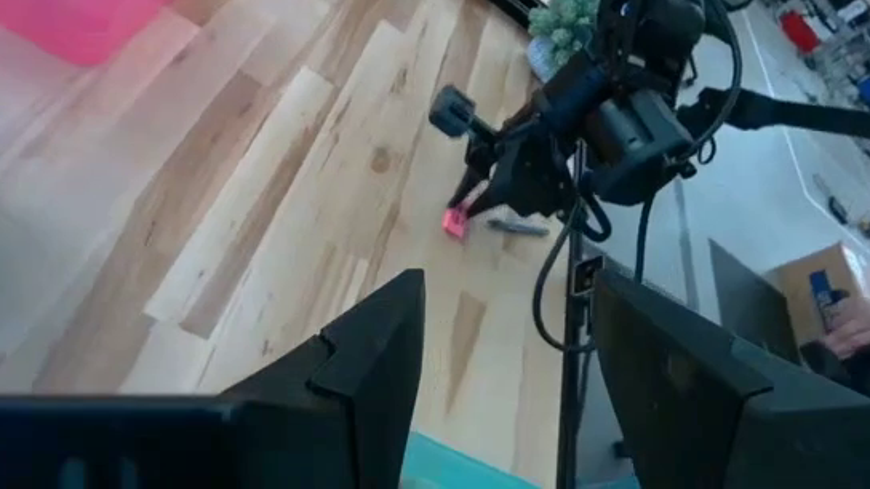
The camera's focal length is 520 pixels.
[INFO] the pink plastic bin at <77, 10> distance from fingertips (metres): 0.39
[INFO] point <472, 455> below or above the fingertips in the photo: below
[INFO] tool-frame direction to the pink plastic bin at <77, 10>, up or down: up
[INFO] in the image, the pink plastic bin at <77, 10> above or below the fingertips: above
